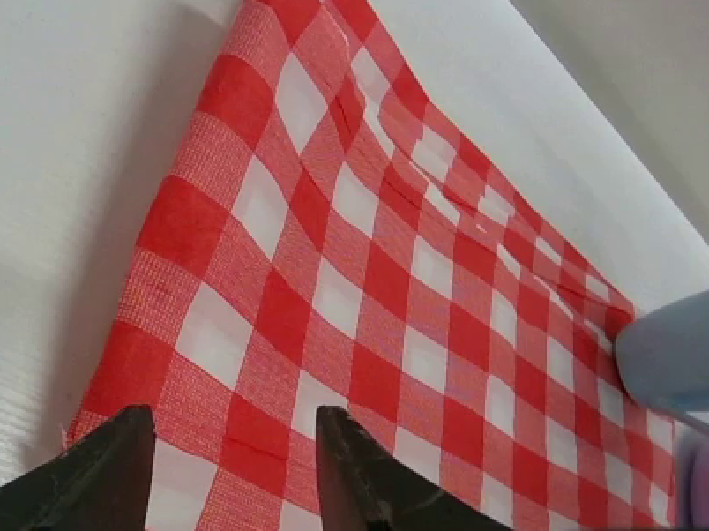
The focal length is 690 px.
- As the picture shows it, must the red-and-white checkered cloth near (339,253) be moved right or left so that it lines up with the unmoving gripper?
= left
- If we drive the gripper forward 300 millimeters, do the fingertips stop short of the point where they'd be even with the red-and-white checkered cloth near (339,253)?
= no
